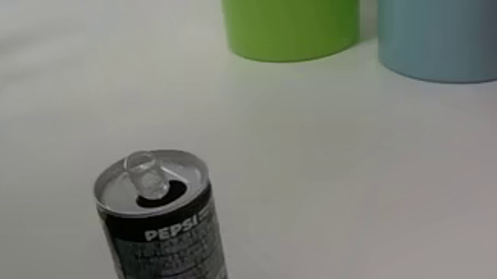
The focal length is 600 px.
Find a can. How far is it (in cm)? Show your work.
Location: (168, 264)
Endpoints: (117, 272), (222, 248)
Span in pixels = √((222 - 117)² + (272 - 248)²) = 108 px
True span ≈ 5.0 cm
Depth = focal length · true span / span in pixels = 600 · 5.0 / 108 = 27.8 cm
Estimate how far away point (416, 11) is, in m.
0.526
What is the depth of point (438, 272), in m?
0.346
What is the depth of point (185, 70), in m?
0.640
